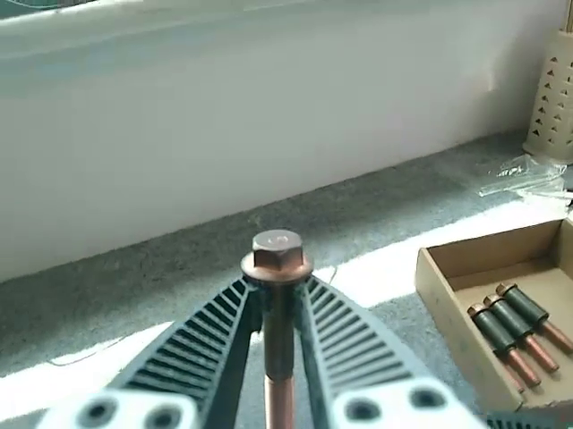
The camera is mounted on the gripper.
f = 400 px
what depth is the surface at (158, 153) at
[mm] About 456 millimeters from the camera.
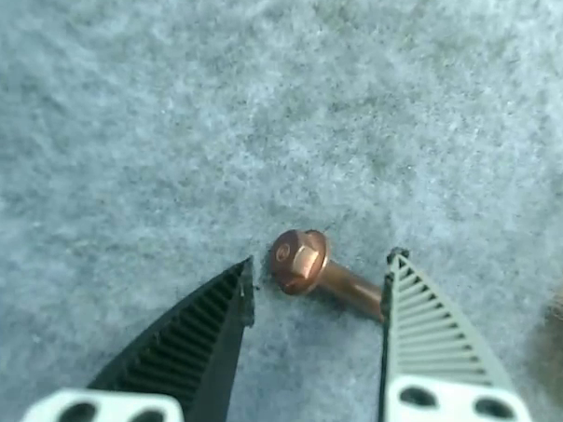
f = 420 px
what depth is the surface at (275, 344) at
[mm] About 135 millimeters from the camera.
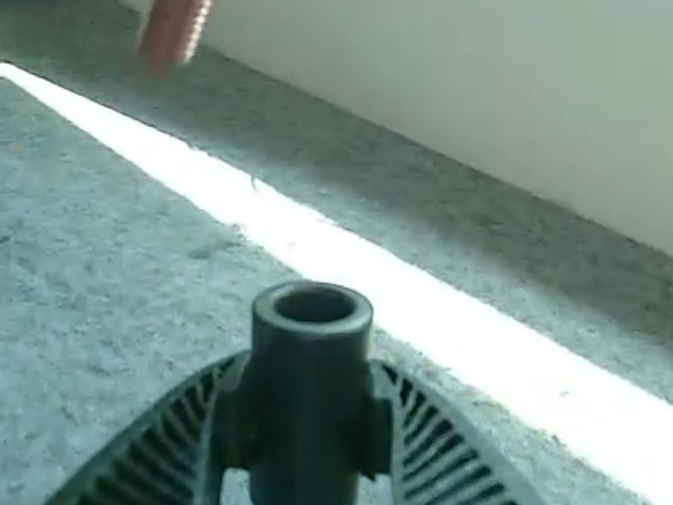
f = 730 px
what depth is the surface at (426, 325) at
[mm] About 355 millimeters from the camera.
